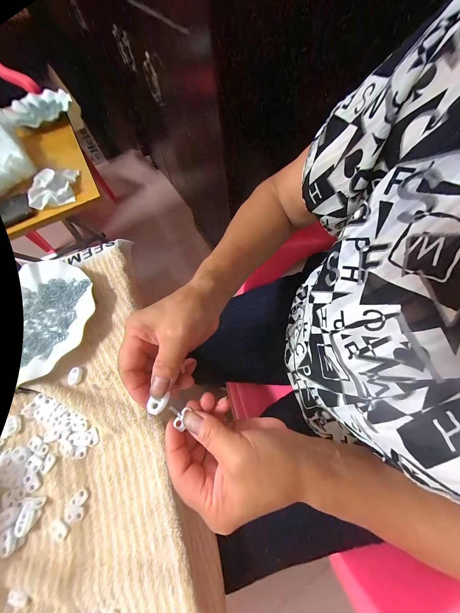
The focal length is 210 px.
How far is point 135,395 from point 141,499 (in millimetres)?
133

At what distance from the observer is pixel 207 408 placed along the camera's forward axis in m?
0.19

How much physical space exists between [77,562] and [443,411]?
1.119ft

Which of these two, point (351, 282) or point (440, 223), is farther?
point (351, 282)

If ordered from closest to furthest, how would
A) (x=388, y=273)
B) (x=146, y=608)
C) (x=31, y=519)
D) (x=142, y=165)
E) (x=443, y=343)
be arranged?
(x=443, y=343) < (x=388, y=273) < (x=146, y=608) < (x=31, y=519) < (x=142, y=165)

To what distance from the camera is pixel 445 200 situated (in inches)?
5.00

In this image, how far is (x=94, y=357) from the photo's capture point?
11.20 inches

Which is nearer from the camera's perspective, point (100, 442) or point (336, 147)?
point (336, 147)

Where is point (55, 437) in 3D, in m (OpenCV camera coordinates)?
(-0.204, 0.154, 0.244)

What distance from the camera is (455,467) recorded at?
12.0cm

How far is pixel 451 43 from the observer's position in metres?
0.12

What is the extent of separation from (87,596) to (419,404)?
0.33 meters

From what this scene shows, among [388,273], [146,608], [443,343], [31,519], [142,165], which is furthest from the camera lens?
[142,165]

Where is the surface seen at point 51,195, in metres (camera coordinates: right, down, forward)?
(-0.361, -0.224, 0.421)

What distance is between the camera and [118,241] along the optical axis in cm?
37.3

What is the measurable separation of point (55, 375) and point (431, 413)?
0.38 metres

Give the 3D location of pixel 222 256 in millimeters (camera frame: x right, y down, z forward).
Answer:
(-8, -57, 236)

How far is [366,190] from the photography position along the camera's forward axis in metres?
0.19

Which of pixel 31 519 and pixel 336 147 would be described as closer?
pixel 336 147

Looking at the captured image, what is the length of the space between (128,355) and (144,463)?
144 mm

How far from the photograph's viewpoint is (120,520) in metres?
0.21

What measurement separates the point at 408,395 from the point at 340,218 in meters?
0.18

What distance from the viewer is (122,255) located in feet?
1.18
